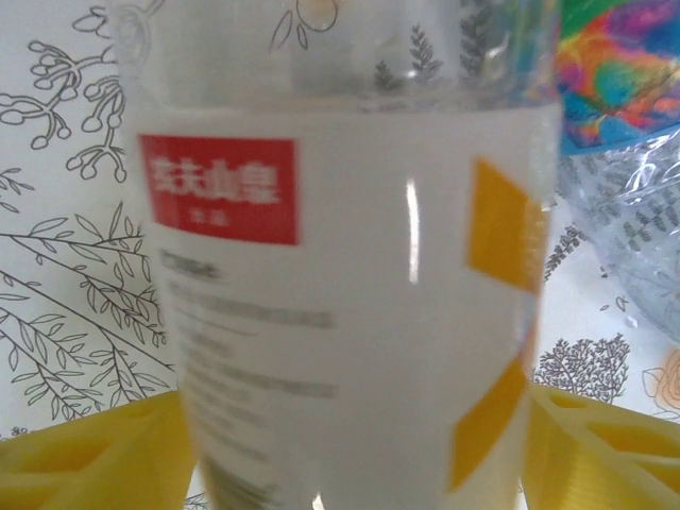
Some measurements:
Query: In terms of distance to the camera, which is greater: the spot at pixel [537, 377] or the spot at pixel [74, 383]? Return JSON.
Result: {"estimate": "spot at pixel [537, 377]"}
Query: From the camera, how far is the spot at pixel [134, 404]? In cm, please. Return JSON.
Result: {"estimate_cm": 8.4}
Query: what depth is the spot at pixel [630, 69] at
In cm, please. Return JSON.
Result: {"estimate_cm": 11.2}
